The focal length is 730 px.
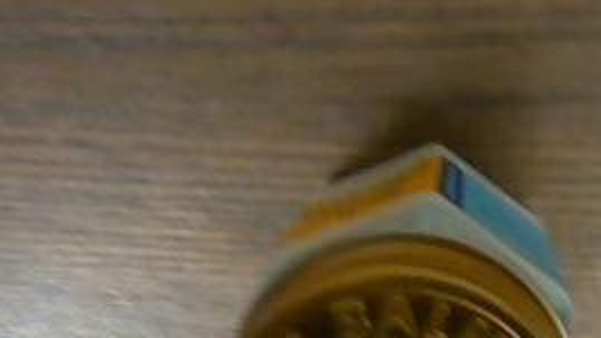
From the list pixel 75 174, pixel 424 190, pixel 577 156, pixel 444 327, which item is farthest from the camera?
pixel 75 174

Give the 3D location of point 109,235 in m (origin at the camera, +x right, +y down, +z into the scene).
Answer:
(-0.031, 0.011, 0.136)

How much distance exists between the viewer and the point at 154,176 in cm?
13.2

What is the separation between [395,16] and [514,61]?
21 mm

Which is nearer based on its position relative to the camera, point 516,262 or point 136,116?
point 516,262

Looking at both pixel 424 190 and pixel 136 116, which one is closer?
pixel 424 190

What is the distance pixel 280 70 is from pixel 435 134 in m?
0.027

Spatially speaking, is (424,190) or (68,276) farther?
(68,276)

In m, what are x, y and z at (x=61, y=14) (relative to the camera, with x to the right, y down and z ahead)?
(-0.037, -0.025, 0.129)

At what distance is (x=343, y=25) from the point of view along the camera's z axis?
11.8 cm

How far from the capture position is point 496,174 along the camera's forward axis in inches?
4.65

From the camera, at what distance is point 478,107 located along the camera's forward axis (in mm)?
116

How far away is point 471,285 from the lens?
0.074 metres

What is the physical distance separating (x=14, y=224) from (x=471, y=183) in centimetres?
8.0

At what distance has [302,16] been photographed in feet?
0.393

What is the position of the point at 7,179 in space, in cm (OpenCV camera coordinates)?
(-4.8, 0.1, 13.7)

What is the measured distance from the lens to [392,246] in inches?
3.04

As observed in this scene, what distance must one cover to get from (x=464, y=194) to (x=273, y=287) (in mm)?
30

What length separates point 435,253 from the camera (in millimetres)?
76

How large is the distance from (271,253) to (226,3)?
0.042 m

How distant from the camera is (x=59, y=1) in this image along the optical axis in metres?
0.128

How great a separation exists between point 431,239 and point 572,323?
0.189 ft

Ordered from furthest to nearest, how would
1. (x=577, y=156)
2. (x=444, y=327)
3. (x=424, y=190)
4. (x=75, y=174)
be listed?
(x=75, y=174) → (x=577, y=156) → (x=424, y=190) → (x=444, y=327)
